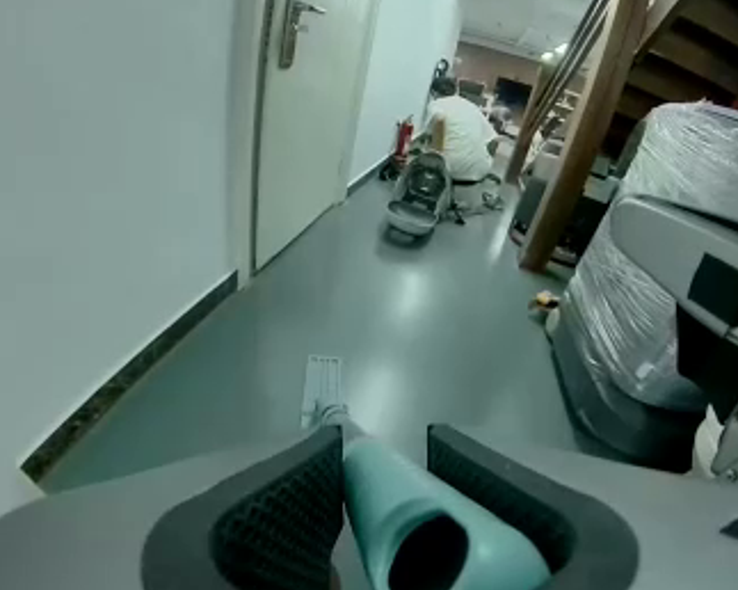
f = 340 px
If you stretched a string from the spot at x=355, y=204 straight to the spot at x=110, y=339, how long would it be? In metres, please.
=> about 1.83 meters
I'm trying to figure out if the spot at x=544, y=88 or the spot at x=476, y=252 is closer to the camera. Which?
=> the spot at x=476, y=252
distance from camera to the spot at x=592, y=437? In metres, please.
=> about 1.09 meters
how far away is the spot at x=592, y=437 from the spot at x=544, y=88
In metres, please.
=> about 3.24 meters
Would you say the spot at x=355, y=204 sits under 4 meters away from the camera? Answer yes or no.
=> yes
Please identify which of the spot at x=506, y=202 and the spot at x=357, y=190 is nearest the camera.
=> the spot at x=357, y=190
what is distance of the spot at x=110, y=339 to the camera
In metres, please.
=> about 0.83 meters
